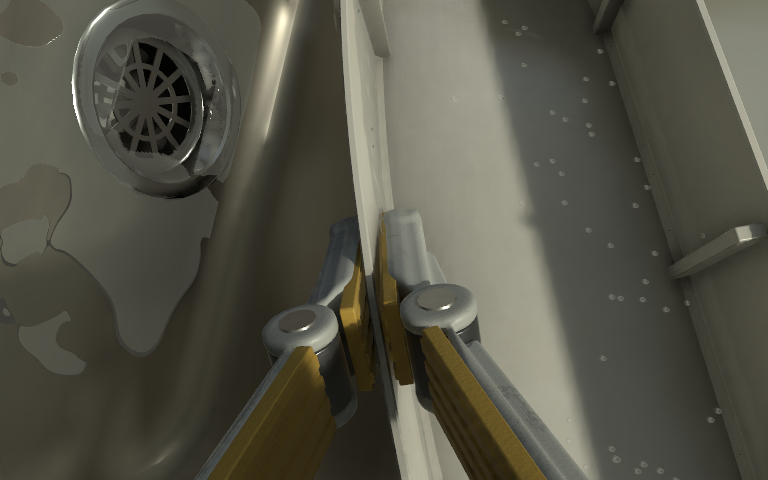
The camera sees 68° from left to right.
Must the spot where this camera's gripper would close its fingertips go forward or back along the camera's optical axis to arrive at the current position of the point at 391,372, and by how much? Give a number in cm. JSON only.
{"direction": "back", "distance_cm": 3.2}

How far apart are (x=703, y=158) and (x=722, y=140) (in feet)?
0.04

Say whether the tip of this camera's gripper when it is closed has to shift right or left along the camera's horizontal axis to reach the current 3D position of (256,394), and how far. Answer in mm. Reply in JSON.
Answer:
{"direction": "left", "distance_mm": 23}

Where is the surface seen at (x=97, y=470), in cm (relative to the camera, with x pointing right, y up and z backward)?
(-15.3, -12.3, -30.2)

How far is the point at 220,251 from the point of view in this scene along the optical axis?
365 mm

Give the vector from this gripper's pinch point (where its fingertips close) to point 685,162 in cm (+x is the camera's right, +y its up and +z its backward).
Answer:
(9.4, 3.3, -0.3)

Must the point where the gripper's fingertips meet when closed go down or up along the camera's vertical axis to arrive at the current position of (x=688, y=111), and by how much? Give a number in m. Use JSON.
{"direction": "up", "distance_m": 0.047}

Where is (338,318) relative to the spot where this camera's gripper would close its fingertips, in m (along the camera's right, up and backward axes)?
(-0.010, -0.010, 0.034)

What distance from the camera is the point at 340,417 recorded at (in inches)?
5.09

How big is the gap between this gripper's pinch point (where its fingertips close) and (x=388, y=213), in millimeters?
17

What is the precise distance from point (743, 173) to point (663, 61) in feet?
0.16

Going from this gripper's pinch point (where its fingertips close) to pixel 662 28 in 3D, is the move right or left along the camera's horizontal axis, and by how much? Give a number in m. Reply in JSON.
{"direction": "right", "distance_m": 0.087}

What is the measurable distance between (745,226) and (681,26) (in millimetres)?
62

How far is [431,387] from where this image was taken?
0.393ft

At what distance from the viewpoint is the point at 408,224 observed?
0.553ft

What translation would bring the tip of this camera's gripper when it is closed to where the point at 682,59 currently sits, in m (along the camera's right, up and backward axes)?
(0.089, 0.062, 0.006)

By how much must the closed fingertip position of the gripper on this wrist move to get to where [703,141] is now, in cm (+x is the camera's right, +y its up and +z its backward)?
(9.3, 3.7, 1.0)

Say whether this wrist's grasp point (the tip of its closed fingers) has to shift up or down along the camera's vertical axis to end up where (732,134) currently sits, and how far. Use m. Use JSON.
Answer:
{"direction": "up", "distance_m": 0.036}

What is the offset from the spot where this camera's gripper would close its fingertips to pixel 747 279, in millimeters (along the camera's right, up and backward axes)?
(99, -2, 19)

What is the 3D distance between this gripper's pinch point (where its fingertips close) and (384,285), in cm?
3.6
